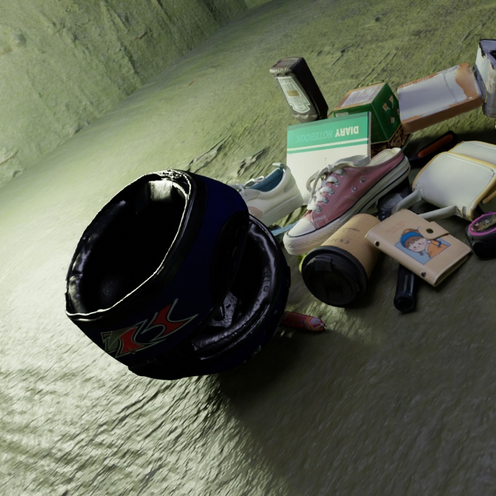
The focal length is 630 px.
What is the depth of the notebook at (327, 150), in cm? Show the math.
Opposite edges: (305, 123), (305, 204)
Real span across the line of sight: about 14.1 cm
Span in pixels = 204 - 123 = 81 px
Depth = focal length * real span / span in pixels = 630 * 14.1 / 81 = 109.7 cm
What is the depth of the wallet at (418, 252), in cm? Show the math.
Opposite edges: (381, 221), (455, 270)
Real span across the line of sight: about 11.4 cm
Span in pixels = sqrt((455 - 381)^2 + (270 - 221)^2) = 89 px
Depth = focal length * real span / span in pixels = 630 * 11.4 / 89 = 80.7 cm
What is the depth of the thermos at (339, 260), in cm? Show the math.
Opposite edges: (351, 217), (351, 307)
Real span across the line of sight: about 12.1 cm
Span in pixels = 307 - 217 = 90 px
Depth = focal length * real span / span in pixels = 630 * 12.1 / 90 = 84.7 cm
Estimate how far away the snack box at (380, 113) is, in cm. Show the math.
Opposite edges: (355, 88), (376, 154)
Real span across the line of sight: about 12.1 cm
Span in pixels = sqrt((376 - 355)^2 + (154 - 88)^2) = 69 px
Depth = focal length * real span / span in pixels = 630 * 12.1 / 69 = 110.5 cm
